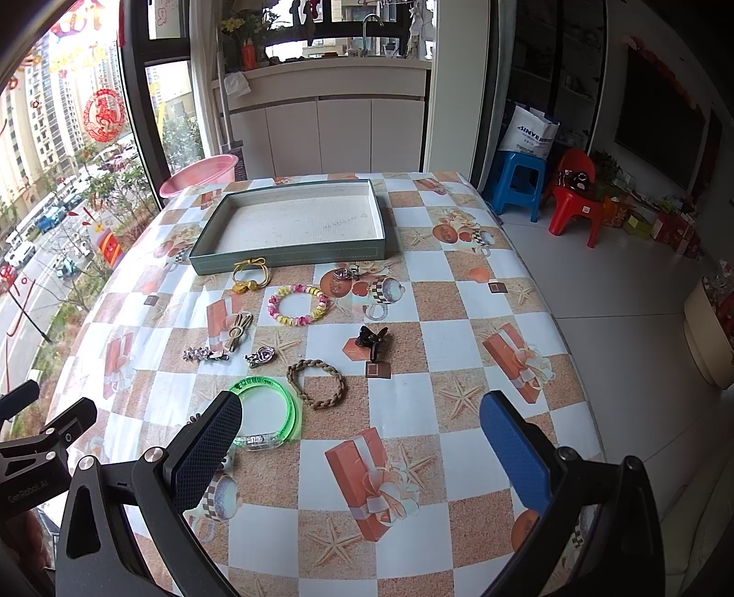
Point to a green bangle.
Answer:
(271, 415)

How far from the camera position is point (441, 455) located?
22.1 cm

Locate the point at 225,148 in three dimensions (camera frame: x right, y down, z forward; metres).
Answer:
(-0.736, -0.908, 1.232)

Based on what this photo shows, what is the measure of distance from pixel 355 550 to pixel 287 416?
13.3 centimetres

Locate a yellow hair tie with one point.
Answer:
[249,274]

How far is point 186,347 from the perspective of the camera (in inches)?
11.63

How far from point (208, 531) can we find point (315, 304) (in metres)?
0.28

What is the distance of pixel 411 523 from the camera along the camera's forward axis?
18.2 centimetres

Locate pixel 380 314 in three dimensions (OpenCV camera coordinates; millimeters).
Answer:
(24, 1, 327)

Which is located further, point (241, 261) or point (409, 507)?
point (241, 261)

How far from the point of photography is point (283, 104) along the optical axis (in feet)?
3.79

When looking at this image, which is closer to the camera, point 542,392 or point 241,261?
point 542,392

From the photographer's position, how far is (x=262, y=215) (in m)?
0.48

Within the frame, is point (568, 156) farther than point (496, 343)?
Yes

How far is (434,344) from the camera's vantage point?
0.30m

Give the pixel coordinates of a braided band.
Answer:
(316, 384)

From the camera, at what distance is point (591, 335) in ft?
3.19

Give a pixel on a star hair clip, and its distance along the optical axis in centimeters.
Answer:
(204, 353), 28.7 centimeters

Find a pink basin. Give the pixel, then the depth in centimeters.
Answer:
(200,176), 112.3 centimeters

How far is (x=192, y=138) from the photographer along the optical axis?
3.961 ft

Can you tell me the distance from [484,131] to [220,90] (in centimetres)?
141.4

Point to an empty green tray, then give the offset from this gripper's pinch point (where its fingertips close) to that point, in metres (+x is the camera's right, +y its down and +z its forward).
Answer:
(293,262), offset (-0.093, -0.108, 0.251)

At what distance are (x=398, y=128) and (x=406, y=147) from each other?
124 millimetres
